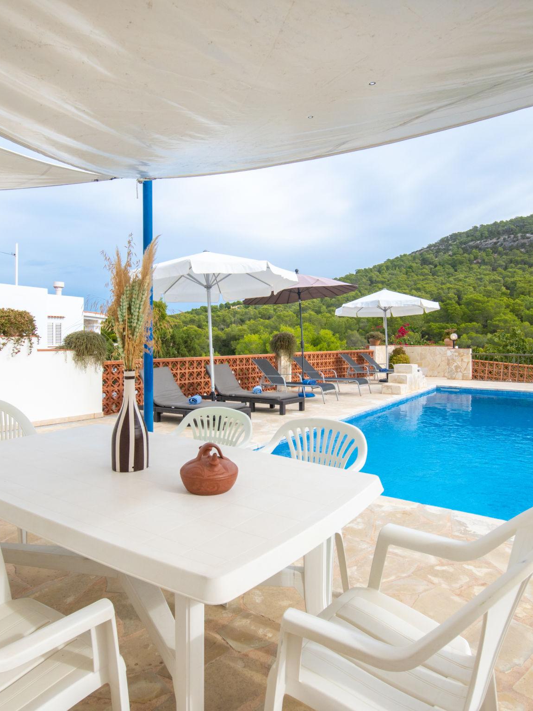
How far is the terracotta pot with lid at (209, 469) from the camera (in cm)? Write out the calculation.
Edge pixels: (189, 492), (227, 457)
True span ≈ 16.4 cm
Span in the image = √((227 − 189)² + (492 − 457)²) = 52 px
Focal length ≈ 480 px
Distance from the camera = focal length × true span ÷ span in the image = 480 × 16.4 ÷ 52 = 151.4 cm
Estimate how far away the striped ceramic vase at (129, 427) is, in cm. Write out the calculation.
Edge pixels: (130, 370), (129, 472)
True span ≈ 38.9 cm
Span in the image = √((130 − 129)² + (472 − 370)²) = 102 px
Distance from the camera = focal length × true span ÷ span in the image = 480 × 38.9 ÷ 102 = 183.1 cm
